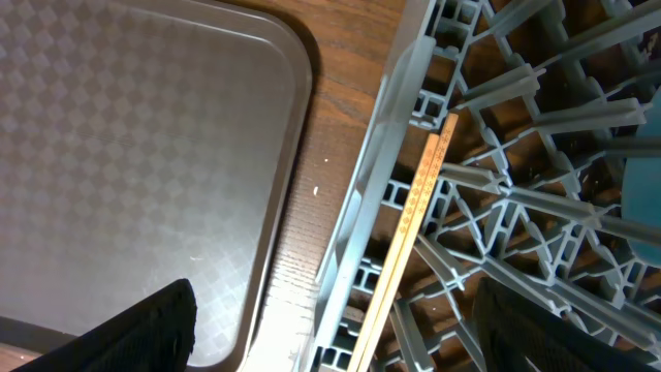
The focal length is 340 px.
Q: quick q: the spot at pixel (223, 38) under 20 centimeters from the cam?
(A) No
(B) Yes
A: (A) No
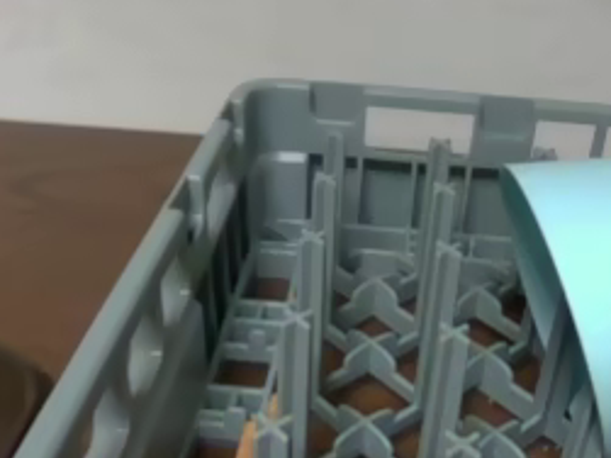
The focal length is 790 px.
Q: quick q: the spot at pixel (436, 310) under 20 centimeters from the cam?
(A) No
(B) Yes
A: (A) No
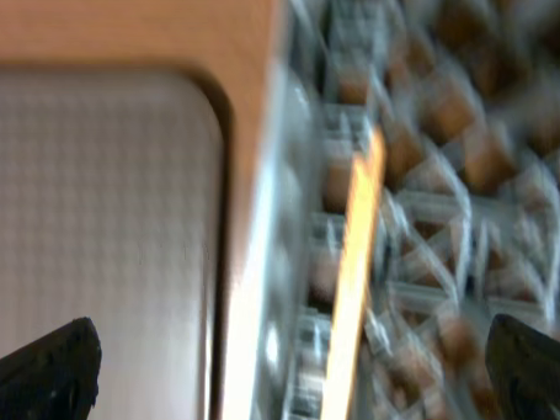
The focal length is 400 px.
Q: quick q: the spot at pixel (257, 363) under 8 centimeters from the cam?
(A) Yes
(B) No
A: (B) No
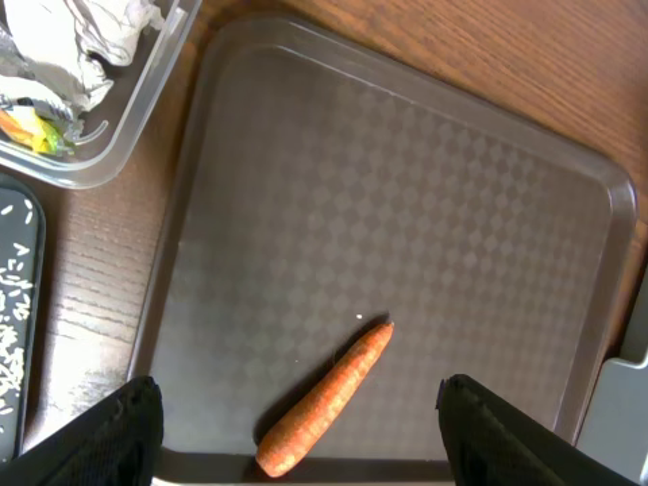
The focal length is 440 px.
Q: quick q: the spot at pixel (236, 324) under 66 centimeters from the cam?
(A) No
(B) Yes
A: (B) Yes
